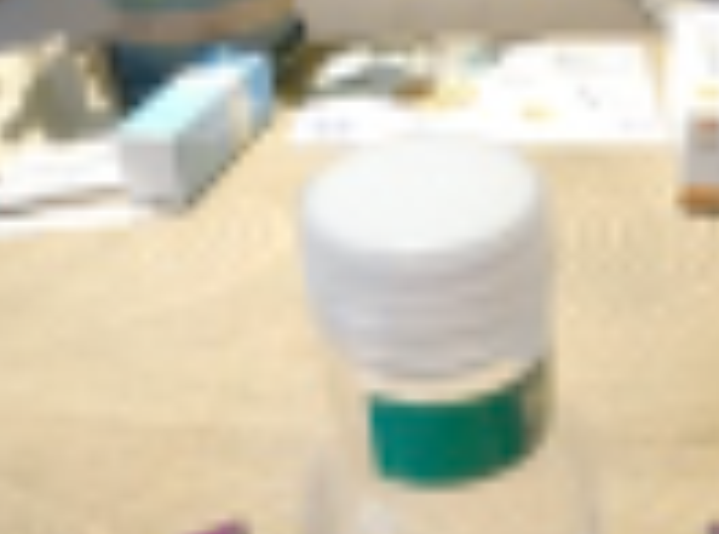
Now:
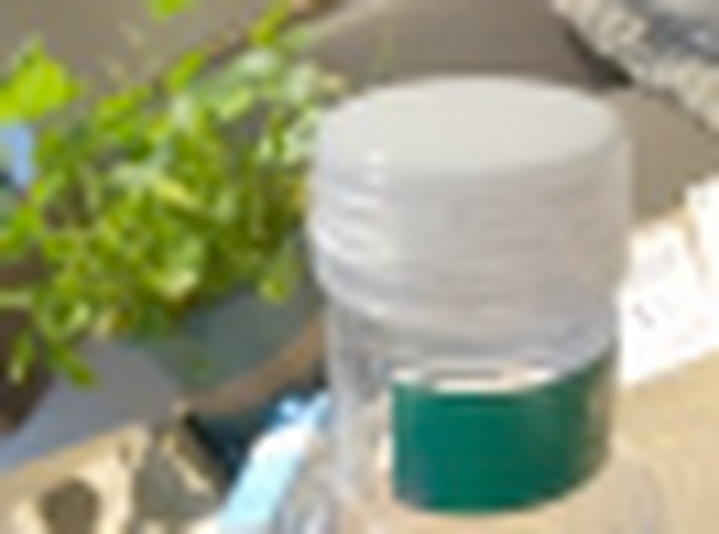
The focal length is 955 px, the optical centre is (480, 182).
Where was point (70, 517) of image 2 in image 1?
out of view
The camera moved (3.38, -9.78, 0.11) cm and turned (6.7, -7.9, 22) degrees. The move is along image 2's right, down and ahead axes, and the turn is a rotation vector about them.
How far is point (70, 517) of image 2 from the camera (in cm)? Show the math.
In image 1: out of view, so can't triangulate
Depth by eye ~ 55.7 cm
